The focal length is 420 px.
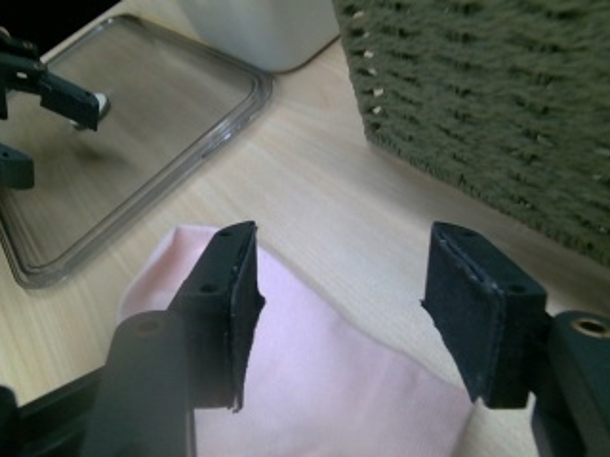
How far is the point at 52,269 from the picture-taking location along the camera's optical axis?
0.238 meters

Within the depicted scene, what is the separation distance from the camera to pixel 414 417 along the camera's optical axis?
5.74 inches

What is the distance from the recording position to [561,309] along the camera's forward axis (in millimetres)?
150

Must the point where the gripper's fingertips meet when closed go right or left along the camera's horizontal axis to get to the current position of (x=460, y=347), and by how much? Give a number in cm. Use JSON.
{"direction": "right", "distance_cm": 2.3}

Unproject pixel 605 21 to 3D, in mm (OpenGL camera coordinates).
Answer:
(71, 49, -97)

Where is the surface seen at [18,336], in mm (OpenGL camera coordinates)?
(-160, -60, -230)

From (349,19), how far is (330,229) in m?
0.093

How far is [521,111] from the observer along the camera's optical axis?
13.4 cm

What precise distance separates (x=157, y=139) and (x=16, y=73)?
9.0 cm

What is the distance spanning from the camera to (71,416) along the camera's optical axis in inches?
2.40

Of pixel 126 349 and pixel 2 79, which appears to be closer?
pixel 126 349

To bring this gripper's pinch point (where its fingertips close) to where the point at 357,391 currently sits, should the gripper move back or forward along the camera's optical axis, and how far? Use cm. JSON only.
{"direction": "forward", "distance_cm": 4.5}

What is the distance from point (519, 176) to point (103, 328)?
0.678ft

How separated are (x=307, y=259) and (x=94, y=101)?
7.09 inches

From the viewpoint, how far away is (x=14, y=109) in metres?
0.396

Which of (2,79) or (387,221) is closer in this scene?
(387,221)

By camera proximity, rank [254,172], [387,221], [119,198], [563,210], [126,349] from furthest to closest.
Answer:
[119,198] > [254,172] > [387,221] > [563,210] > [126,349]

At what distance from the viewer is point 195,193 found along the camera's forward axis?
249mm

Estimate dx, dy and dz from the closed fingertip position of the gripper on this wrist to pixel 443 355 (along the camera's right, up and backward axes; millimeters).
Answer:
(43, -41, -42)

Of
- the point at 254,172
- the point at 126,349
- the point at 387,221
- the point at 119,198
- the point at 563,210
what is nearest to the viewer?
the point at 126,349

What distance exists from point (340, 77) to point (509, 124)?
14.9cm

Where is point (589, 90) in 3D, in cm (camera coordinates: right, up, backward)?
(7.8, 3.8, -11.2)

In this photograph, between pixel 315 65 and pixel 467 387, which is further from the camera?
pixel 315 65

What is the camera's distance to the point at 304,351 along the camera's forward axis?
0.173 m

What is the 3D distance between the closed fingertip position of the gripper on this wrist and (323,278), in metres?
0.079

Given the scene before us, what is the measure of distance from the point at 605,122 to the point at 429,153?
0.258ft

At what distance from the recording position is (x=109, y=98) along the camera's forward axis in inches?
13.76
